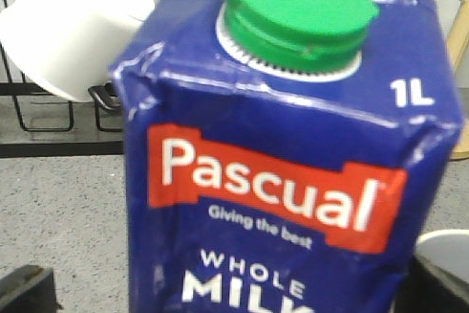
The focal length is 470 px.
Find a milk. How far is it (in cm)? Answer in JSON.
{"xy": [285, 218], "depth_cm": 8.1}
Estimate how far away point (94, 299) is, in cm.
28.7
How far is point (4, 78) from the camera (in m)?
0.49
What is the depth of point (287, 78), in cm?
7.4
